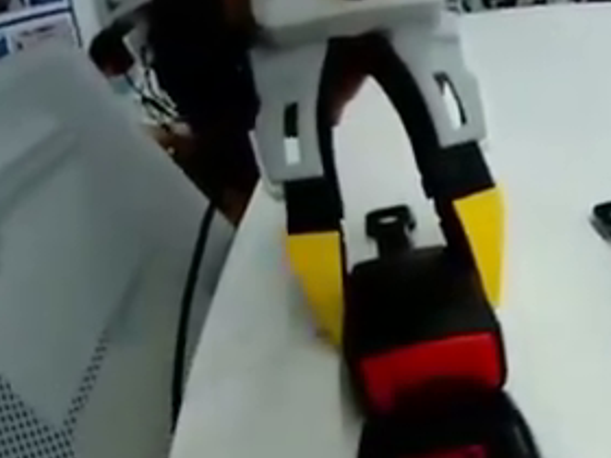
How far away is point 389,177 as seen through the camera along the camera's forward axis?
1.069 feet

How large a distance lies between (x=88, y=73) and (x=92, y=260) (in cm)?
14.0

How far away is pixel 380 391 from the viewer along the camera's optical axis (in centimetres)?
13.2

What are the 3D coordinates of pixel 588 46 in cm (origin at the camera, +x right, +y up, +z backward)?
(42.0, 30.8, -59.2)

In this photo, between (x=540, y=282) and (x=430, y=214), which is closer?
(x=540, y=282)

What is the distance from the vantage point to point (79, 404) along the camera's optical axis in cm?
17.9

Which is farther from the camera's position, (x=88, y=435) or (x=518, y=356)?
(x=88, y=435)

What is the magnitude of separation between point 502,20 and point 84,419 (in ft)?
3.939

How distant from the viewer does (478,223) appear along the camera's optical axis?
0.168 m

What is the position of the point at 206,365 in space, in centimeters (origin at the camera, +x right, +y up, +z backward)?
(-5.0, -6.2, -21.0)

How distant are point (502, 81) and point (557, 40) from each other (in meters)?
0.316

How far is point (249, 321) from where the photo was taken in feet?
0.751

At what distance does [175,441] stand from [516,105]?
39.7 centimetres

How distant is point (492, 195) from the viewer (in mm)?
169

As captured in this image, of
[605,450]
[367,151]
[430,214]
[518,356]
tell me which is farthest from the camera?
[367,151]

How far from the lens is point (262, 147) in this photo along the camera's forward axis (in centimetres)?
18.2

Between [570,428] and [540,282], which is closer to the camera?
[570,428]

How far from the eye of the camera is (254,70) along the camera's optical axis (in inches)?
7.10

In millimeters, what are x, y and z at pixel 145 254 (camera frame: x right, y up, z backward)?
(-96, -12, -261)

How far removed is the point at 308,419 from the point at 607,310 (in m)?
0.126

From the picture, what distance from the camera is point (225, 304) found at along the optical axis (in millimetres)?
250

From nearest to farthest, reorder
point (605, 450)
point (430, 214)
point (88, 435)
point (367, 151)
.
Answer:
point (605, 450)
point (88, 435)
point (430, 214)
point (367, 151)

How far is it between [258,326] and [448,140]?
124 mm
